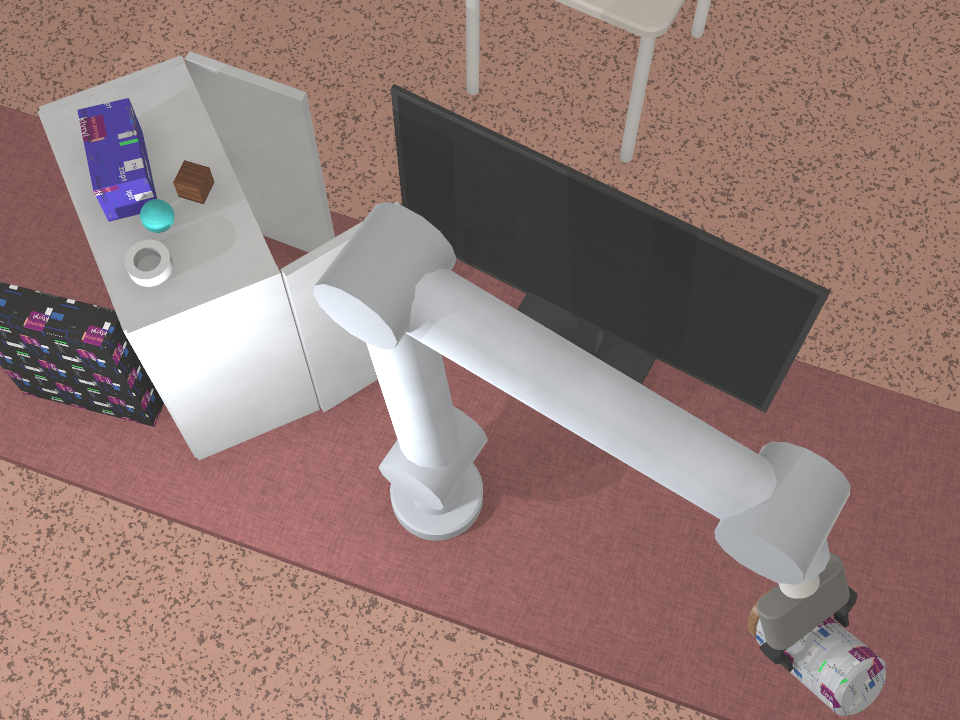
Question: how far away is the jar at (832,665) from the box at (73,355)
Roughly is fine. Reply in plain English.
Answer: Somewhere around 3 feet.

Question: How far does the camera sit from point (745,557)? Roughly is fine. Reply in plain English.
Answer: I'd estimate 4 feet.

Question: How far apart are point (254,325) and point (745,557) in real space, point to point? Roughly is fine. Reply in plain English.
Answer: Looks like 2 feet.

